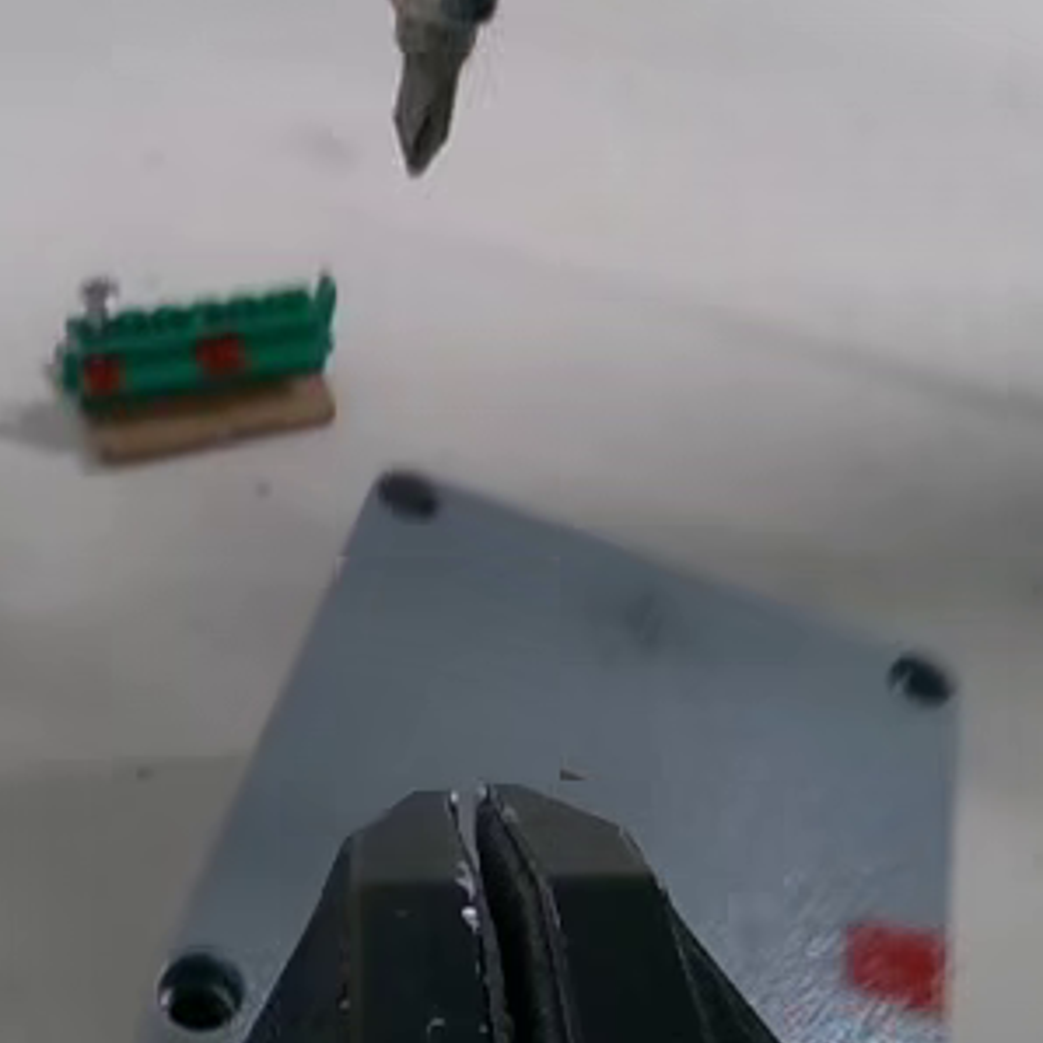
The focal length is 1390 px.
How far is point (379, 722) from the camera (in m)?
0.140
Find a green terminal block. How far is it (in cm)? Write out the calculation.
Position in the image: (201, 348)
Endpoints: (60, 349), (330, 341)
Span in the image = sqrt((330 - 60)**2 + (349 - 341)**2) = 270 px
Actual span ~ 4.7 cm
Depth = focal length * actual span / span in the image = 1390 * 4.7 / 270 = 24.2 cm
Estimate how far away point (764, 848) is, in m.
0.141
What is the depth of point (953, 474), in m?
0.270
